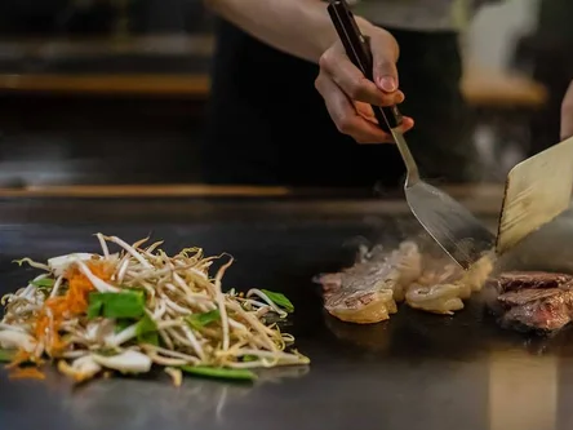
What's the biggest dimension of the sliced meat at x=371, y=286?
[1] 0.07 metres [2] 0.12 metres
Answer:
[2]
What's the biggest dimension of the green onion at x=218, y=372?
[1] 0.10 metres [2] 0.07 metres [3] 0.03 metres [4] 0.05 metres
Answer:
[2]
